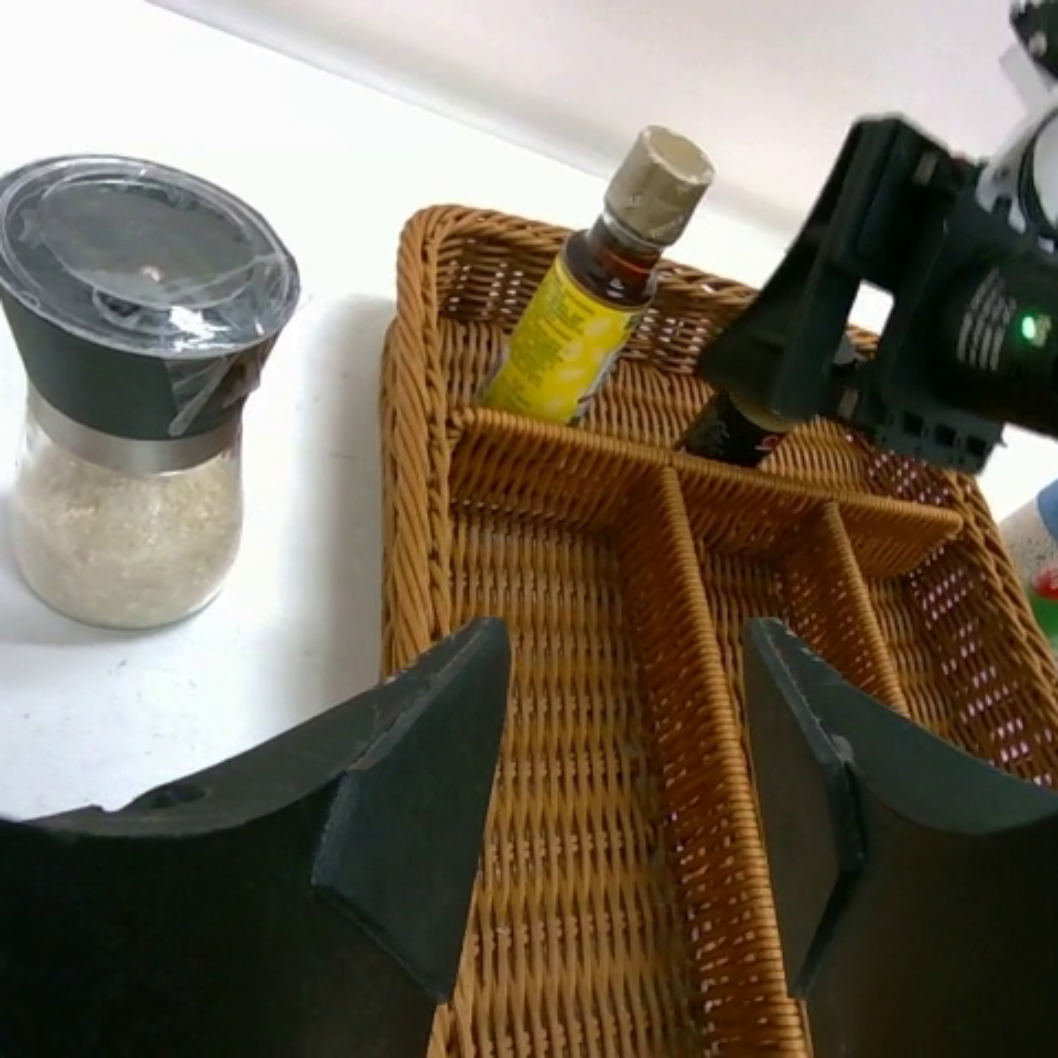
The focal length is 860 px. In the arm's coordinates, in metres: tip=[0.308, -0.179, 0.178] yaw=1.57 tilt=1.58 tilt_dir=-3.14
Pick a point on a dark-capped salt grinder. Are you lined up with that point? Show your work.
Dark-capped salt grinder: at (126, 397)
Going straight down, the gripper lands at: (375, 900)
Error right in the picture ≈ -0.099 m
Error up in the picture ≈ 0.065 m
Picture right, in the arm's axes = (cos(yaw), sin(yaw)) = (cos(1.57), sin(1.57)) = (0.001, 1.000)
Picture up, in the arm's axes = (-sin(yaw), cos(yaw)) = (-1.000, 0.001)
Move = error right * picture right + error up * picture up = -0.099 * (0.001, 1.000) + 0.065 * (-1.000, 0.001) = (-0.065, -0.099) m
Target = tip + move = (0.308, -0.179) + (-0.065, -0.099) = (0.243, -0.278) m
Length of the move = sqrt((-0.065)^2 + (-0.099)^2) = 0.118 m
Lined up (within 0.02 m)? 0.118 >= 0.02, so no
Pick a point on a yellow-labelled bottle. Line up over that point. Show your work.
Yellow-labelled bottle: at (578, 307)
Going straight down, the gripper lands at: (375, 900)
Error right in the picture ≈ 0.007 m
Error up in the picture ≈ 0.175 m
Picture right, in the arm's axes = (cos(yaw), sin(yaw)) = (cos(1.57), sin(1.57)) = (0.001, 1.000)
Picture up, in the arm's axes = (-sin(yaw), cos(yaw)) = (-1.000, 0.001)
Move = error right * picture right + error up * picture up = 0.007 * (0.001, 1.000) + 0.175 * (-1.000, 0.001) = (-0.175, 0.007) m
Target = tip + move = (0.308, -0.179) + (-0.175, 0.007) = (0.133, -0.172) m
Length of the move = sqrt((-0.175)^2 + 0.007^2) = 0.175 m
Lined up already (within 0.02 m)? 0.175 >= 0.02, so no
